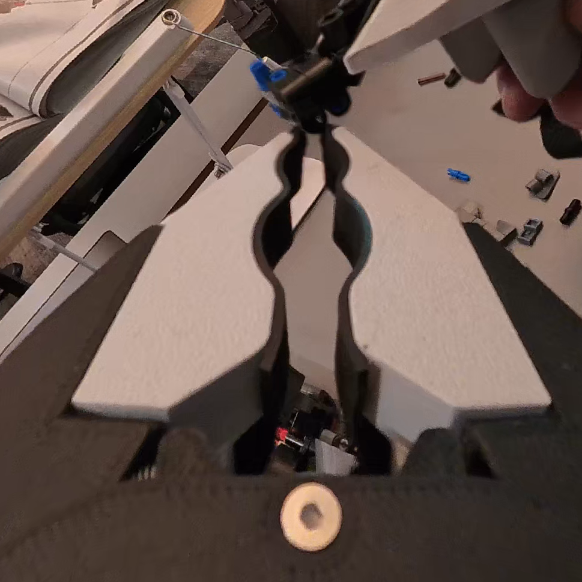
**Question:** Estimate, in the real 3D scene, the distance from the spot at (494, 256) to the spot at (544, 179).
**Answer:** 23.6cm.

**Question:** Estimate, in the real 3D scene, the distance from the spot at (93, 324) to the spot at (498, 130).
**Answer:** 32.7cm.

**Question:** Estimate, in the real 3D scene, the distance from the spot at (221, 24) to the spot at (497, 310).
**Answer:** 334.0cm.

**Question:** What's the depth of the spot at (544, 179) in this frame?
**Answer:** 27.9cm.

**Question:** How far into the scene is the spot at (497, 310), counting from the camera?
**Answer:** 7.8cm.

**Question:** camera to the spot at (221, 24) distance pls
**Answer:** 287.6cm.

